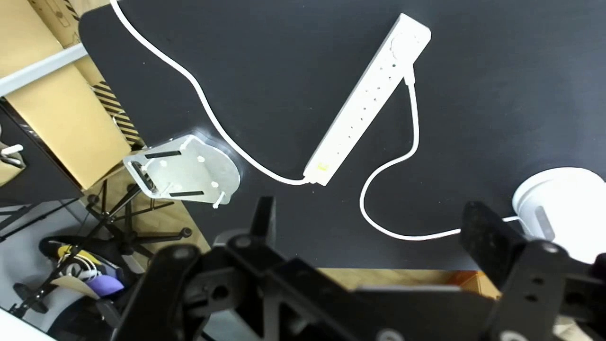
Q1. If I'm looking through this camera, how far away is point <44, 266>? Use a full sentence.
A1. Measured from the camera, point <44, 266> is 77.2 in away.

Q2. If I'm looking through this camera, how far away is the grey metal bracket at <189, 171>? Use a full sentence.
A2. Measured from the camera, the grey metal bracket at <189, 171> is 30.2 in away.

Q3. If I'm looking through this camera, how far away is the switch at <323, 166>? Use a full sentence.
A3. Measured from the camera, the switch at <323, 166> is 25.4 in away.

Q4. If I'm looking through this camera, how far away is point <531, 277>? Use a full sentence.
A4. Measured from the camera, point <531, 277> is 3.6 in away.

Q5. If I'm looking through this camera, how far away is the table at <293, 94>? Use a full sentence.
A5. Measured from the camera, the table at <293, 94> is 24.0 in away.

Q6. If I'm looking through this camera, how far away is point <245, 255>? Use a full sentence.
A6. Measured from the camera, point <245, 255> is 4.3 in away.

